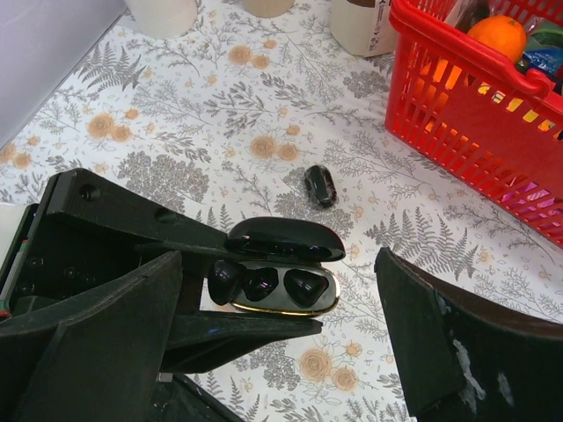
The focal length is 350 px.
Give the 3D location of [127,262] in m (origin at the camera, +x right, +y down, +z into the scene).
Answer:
(-0.075, 0.023, 0.167)

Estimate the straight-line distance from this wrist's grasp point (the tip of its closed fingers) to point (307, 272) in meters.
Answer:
0.015

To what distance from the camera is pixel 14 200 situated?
1.808 feet

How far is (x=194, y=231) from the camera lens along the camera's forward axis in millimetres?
163

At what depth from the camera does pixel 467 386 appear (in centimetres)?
7.6

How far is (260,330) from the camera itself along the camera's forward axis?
6.02 inches

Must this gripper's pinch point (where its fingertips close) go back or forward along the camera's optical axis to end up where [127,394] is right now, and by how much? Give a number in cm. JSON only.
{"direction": "back", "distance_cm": 5.2}

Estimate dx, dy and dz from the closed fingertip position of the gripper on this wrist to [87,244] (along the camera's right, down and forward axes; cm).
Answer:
(-8.4, -0.6, 0.1)

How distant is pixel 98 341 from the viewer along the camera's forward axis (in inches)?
3.23

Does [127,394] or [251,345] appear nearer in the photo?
[127,394]

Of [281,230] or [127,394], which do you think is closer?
[127,394]

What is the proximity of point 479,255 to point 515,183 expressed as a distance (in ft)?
0.366

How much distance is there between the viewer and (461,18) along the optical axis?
47.7 centimetres

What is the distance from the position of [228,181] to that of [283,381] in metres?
0.296

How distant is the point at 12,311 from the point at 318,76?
546 millimetres

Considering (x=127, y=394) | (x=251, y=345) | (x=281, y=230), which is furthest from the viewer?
(x=251, y=345)

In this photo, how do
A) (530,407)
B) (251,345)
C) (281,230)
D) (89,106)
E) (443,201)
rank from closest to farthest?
(530,407) < (281,230) < (251,345) < (443,201) < (89,106)

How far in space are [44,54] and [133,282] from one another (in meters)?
0.698

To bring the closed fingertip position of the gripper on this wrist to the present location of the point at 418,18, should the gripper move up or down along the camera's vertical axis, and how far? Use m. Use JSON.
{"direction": "up", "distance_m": 0.194}

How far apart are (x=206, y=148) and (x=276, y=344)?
31.5cm

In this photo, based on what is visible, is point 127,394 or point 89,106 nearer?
point 127,394

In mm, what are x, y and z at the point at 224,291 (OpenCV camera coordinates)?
(-25, 34, 153)

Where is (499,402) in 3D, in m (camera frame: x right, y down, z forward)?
(0.042, 0.037, 0.067)

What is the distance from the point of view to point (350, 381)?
0.447m

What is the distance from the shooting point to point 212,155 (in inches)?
21.57

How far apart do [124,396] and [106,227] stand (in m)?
0.073

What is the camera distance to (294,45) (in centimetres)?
59.4
